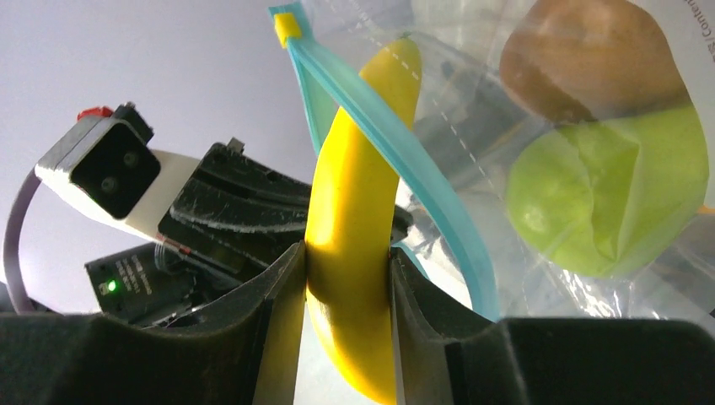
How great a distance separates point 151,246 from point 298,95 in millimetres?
431

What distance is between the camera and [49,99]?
0.512m

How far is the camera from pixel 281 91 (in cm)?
61.9

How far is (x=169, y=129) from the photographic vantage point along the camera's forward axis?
593mm

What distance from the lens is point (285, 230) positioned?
0.684 ft

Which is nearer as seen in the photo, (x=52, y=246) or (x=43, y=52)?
(x=43, y=52)

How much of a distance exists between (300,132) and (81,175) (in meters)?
0.517

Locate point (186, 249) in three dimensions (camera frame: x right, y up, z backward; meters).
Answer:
(-0.100, -0.027, -0.206)

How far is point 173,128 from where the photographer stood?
1.946ft

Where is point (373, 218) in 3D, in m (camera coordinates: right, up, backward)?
(0.003, -0.006, -0.125)

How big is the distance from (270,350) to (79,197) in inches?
6.67

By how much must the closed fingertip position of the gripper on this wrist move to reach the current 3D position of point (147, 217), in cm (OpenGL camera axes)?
(-11.6, 0.9, -5.6)

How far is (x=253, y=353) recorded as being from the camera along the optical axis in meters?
0.069

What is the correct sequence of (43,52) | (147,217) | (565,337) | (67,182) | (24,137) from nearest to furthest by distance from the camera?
(565,337)
(67,182)
(147,217)
(43,52)
(24,137)

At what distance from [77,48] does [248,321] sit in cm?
59.5

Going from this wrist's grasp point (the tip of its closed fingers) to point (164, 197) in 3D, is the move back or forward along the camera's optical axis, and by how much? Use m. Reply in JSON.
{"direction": "forward", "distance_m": 0.061}

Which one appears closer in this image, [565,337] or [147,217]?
[565,337]

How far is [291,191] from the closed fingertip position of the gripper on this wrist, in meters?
0.080

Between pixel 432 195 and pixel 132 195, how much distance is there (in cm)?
17.3

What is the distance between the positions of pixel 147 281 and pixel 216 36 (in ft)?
1.360

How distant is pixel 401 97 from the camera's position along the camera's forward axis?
0.131m

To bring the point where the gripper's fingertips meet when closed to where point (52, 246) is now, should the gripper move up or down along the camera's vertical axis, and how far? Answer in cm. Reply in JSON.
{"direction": "down", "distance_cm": 6.6}

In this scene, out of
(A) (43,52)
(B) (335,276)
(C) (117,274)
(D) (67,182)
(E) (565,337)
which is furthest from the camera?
(A) (43,52)

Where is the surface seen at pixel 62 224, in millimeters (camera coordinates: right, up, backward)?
(-538, -41, -646)

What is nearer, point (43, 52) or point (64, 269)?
point (43, 52)

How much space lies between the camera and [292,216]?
0.686 feet

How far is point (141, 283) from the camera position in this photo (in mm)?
247
